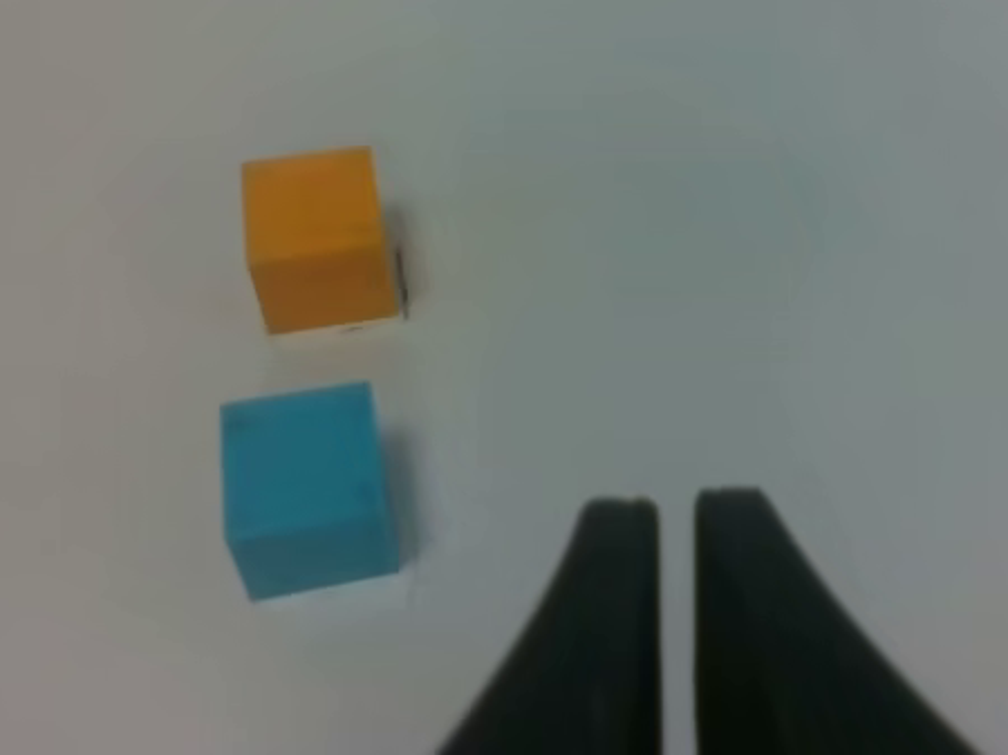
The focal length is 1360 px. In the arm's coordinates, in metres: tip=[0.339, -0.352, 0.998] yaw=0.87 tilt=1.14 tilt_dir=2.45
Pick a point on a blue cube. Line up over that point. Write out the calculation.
Blue cube: pixel (303, 469)
Going straight down, the gripper lands: below the image
Error right in the image ~ -0.084 m
Error up in the image ~ 0.140 m
Image right, in the arm's axes = (cos(yaw), sin(yaw)) = (cos(0.87), sin(0.87)) = (0.645, 0.764)
Image up, in the arm's axes = (-sin(yaw), cos(yaw)) = (-0.764, 0.645)
Move = error right * image right + error up * image up = -0.084 * (0.645, 0.764) + 0.140 * (-0.764, 0.645) = (-0.161, 0.026) m
New position = tip + move = (0.339, -0.352) + (-0.161, 0.026) = (0.178, -0.326) m
Length of the move = sqrt((-0.161)**2 + 0.026**2) = 0.163 m
Lined up before moving (within 0.02 m)? 0.163 >= 0.02, so no
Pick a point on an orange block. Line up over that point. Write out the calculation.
Orange block: pixel (316, 252)
Going straight down, the gripper lands: below the image
Error right in the image ~ -0.088 m
Error up in the image ~ 0.212 m
Image right, in the arm's axes = (cos(yaw), sin(yaw)) = (cos(0.87), sin(0.87)) = (0.645, 0.764)
Image up, in the arm's axes = (-sin(yaw), cos(yaw)) = (-0.764, 0.645)
Move = error right * image right + error up * image up = -0.088 * (0.645, 0.764) + 0.212 * (-0.764, 0.645) = (-0.219, 0.070) m
New position = tip + move = (0.339, -0.352) + (-0.219, 0.070) = (0.120, -0.282) m
Length of the move = sqrt((-0.219)**2 + 0.070**2) = 0.230 m
Lined up before moving (within 0.02 m)? 0.230 >= 0.02, so no
